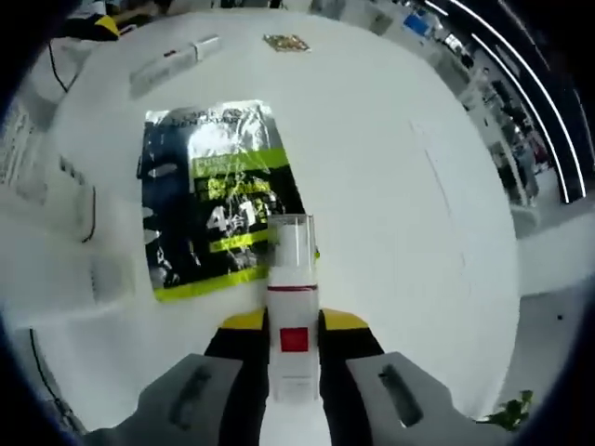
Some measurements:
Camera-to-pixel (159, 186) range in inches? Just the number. 4.6
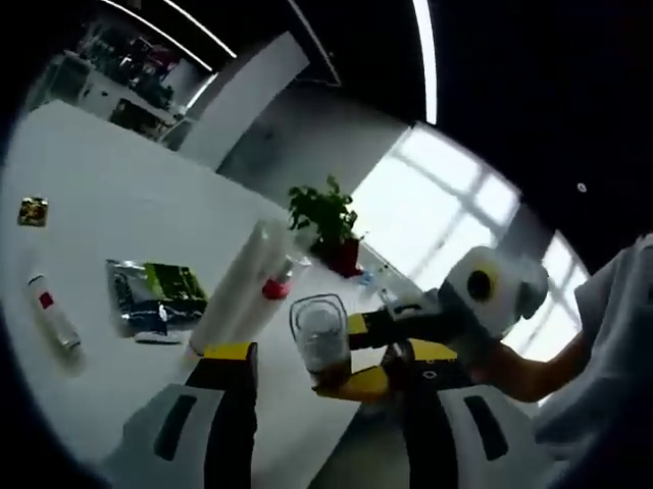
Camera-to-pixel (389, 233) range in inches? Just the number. 94.6
